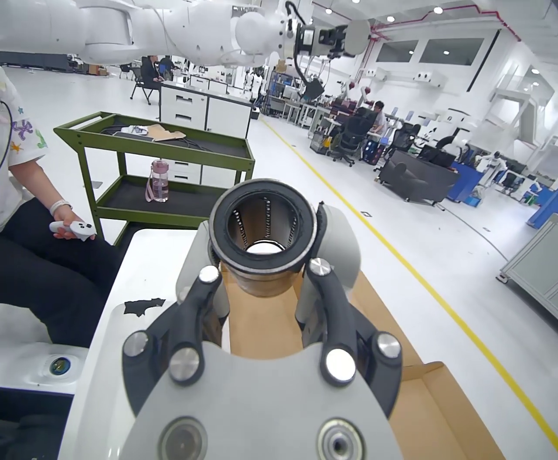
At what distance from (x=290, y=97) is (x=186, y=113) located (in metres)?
4.656

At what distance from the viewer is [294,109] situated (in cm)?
544.2

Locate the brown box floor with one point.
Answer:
(261, 326)

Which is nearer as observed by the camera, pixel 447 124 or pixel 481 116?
pixel 447 124

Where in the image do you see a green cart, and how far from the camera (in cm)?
(152, 153), 74.9 cm

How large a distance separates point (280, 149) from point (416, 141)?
2.150 meters

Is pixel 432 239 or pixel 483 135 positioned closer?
pixel 432 239

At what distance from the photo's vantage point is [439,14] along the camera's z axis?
4127mm

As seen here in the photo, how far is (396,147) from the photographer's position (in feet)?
11.281

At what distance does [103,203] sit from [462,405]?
1.307 m

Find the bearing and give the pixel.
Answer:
(261,280)

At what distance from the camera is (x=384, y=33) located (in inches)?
214.52

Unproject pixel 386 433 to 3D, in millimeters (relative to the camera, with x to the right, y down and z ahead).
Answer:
(26, 50, 44)

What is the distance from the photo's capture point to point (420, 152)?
2.816 m

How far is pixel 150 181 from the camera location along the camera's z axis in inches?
40.00

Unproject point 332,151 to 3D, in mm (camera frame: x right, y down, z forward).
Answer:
(1044, -1237, 3795)

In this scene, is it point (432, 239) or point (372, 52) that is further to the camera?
point (372, 52)

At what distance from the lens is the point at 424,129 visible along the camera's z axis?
304.7 centimetres

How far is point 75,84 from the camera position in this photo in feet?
11.393

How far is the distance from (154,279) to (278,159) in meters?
2.785
